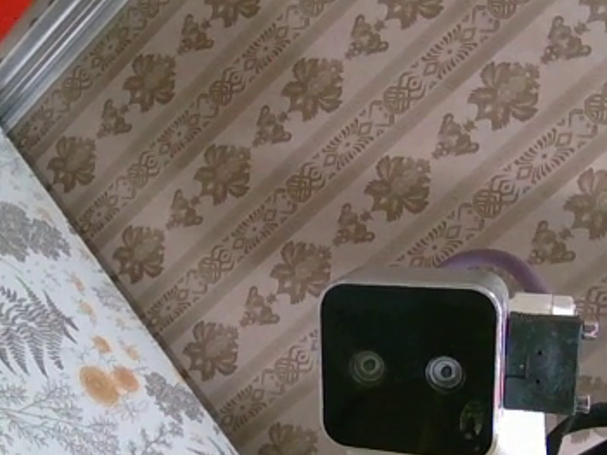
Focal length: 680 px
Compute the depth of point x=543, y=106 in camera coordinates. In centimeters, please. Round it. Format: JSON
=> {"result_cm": 66}
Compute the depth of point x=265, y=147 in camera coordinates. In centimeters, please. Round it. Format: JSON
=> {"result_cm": 74}
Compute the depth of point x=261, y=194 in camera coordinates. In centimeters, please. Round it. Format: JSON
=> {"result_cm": 74}
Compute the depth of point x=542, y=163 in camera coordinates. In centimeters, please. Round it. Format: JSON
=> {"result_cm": 66}
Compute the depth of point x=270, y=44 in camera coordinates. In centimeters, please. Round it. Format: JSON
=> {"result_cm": 75}
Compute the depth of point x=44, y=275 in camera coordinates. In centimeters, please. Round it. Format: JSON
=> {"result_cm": 62}
